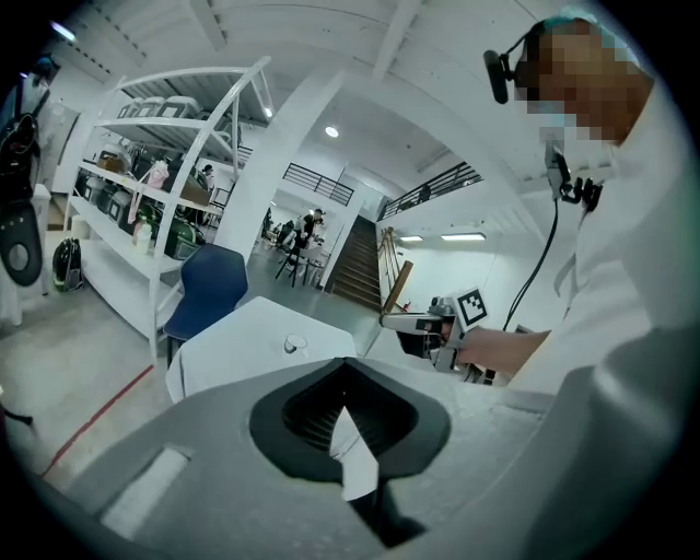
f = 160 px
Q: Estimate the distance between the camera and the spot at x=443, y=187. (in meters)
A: 3.31
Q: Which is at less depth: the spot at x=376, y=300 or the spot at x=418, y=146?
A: spot at x=376, y=300
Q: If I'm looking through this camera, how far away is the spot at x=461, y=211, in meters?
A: 2.79
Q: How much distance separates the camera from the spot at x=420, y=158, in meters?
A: 5.21
